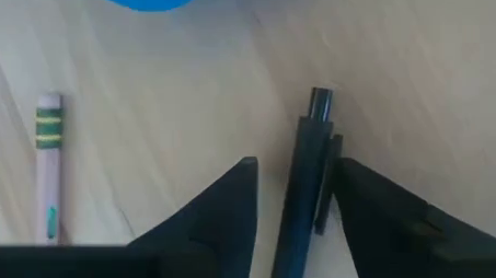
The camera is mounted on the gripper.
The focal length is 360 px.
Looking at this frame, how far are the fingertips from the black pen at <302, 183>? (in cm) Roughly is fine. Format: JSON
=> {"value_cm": 1}
